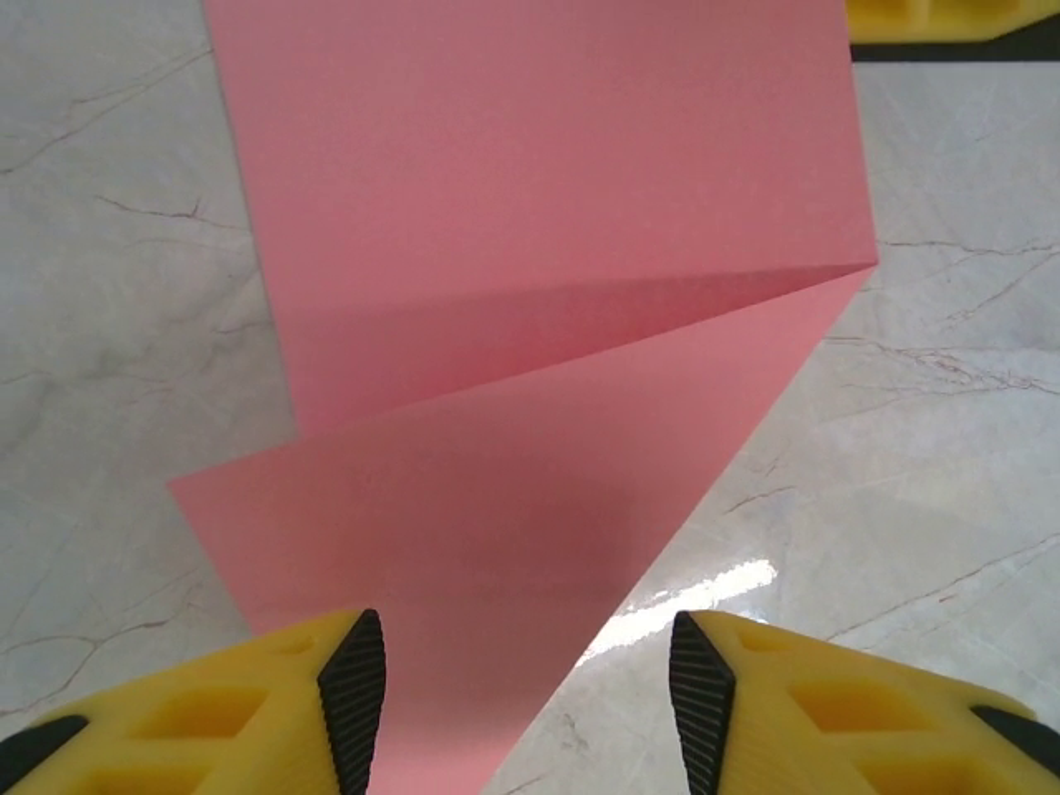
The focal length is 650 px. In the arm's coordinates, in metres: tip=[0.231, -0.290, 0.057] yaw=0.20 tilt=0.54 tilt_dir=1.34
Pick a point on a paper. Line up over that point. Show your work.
Paper: pixel (547, 199)
Where the gripper would land: (478, 583)
Error right in the image ~ 0.015 m
Error up in the image ~ 0.078 m
Image right, in the arm's axes = (cos(yaw), sin(yaw)) = (cos(0.20), sin(0.20)) = (0.980, 0.199)
Image up, in the arm's axes = (-sin(yaw), cos(yaw)) = (-0.199, 0.980)
Move = error right * image right + error up * image up = 0.015 * (0.980, 0.199) + 0.078 * (-0.199, 0.980) = (-0.001, 0.079) m
Goal = tip + move = (0.231, -0.290) + (-0.001, 0.079) = (0.230, -0.211) m
Length of the move = sqrt((-0.001)**2 + 0.079**2) = 0.079 m
Lined up already (within 0.02 m)? 0.079 >= 0.02, so no
